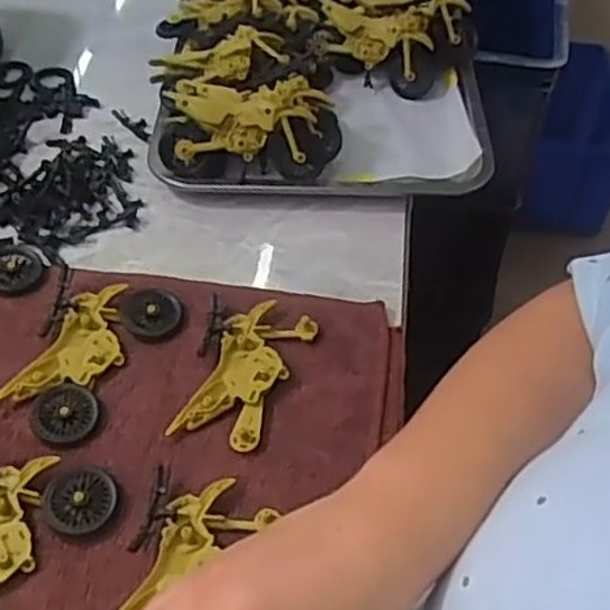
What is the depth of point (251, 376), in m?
0.456
